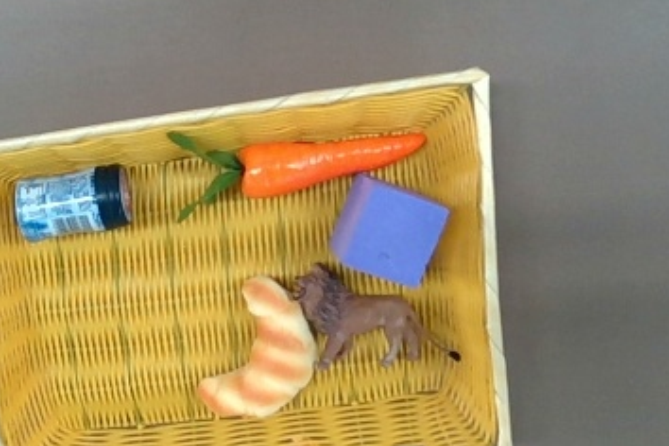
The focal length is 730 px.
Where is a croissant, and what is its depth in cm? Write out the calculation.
Location: (278, 369)
Endpoints: (240, 414), (291, 298)
Size in pixels = sqrt((291 - 240)^2 + (414 - 298)^2) = 127 px
Real size: about 10.0 cm
Depth = focal length * real size / size in pixels = 730 * 10.0 / 127 = 57.5 cm
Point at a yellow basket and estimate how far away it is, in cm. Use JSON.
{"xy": [99, 331], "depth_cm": 59.6}
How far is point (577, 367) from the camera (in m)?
0.59
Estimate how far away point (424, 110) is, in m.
0.53
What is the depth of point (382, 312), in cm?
55.9
